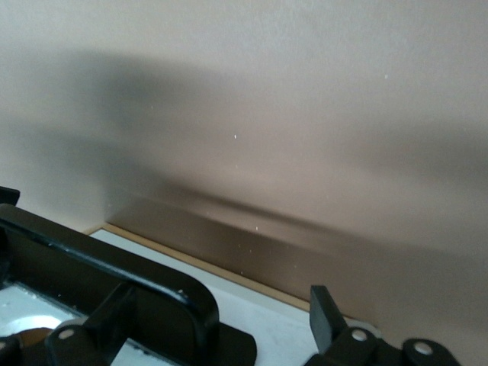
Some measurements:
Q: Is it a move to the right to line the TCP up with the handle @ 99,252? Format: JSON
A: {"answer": false}
